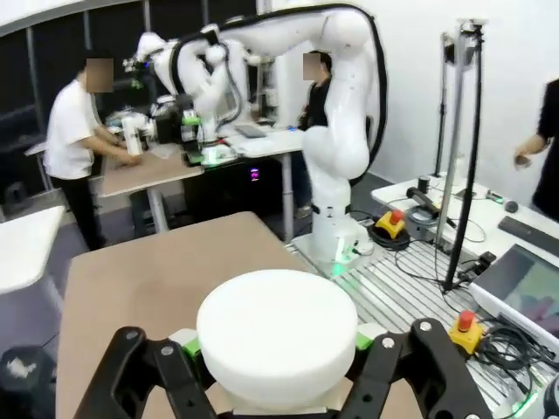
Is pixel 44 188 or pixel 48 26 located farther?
pixel 44 188

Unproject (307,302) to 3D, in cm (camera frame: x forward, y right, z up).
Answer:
(10.5, 1.0, -3.0)

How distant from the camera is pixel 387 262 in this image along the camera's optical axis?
3.152 ft

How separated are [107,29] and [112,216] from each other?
265.8 centimetres

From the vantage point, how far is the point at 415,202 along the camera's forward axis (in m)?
1.184

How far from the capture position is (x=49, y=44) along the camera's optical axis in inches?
119.15

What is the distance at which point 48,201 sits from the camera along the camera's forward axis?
3.595 metres

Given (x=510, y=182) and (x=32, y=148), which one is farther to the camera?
(x=32, y=148)

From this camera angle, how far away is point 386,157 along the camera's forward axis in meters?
3.133

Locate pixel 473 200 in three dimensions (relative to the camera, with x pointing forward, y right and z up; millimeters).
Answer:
(1218, 872, 67)

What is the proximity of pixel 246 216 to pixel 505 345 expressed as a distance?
32.63 inches

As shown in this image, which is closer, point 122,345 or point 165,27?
point 122,345

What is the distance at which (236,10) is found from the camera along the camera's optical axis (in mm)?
4122

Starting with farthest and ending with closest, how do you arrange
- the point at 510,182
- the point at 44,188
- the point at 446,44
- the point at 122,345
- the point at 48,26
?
the point at 44,188 > the point at 48,26 > the point at 510,182 > the point at 446,44 > the point at 122,345

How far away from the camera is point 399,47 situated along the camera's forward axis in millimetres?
2528

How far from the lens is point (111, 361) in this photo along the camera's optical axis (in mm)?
90

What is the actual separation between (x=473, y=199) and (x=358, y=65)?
0.895m

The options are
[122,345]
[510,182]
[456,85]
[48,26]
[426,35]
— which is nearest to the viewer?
[122,345]

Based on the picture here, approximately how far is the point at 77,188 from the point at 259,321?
7.399 feet

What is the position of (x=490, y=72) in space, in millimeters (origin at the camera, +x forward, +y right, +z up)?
(1875, 1649, 1111)

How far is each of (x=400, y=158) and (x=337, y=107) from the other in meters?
2.479

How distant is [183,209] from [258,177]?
0.774m

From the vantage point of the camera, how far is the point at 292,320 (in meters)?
0.099
